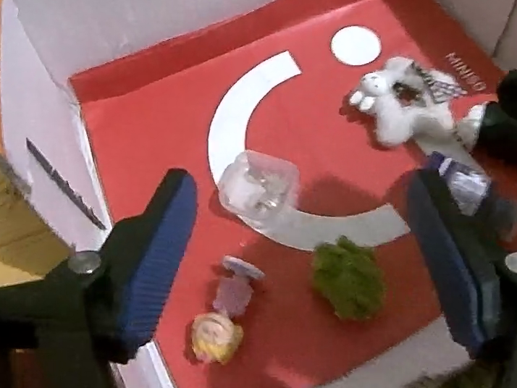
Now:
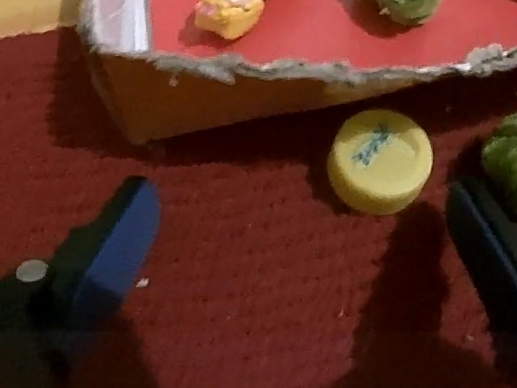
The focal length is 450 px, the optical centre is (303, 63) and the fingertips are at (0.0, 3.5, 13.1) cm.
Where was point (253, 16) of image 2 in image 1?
[238, 338]
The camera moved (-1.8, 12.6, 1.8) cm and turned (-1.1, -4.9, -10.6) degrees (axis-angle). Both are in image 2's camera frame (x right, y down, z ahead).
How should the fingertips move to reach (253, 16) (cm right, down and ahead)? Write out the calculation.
Match in image 1: (238, 338)
Lens distortion: too large to triangulate
Estimated depth: about 15.1 cm
Right of the camera = (x - centre x) * depth / focal length = (253 - 303) * 15.1 / 450 = -1.7 cm
Down from the camera = (y - centre y) * depth / focal length = (16 - 63) * 15.1 / 450 = -1.6 cm
From the fingertips = (right, down, depth) - fingertips = (-1.7, -1.6, 15.1) - (0.0, 3.5, 13.1) = (-1.7, -5.1, 2.0) cm
Between the fingers? no
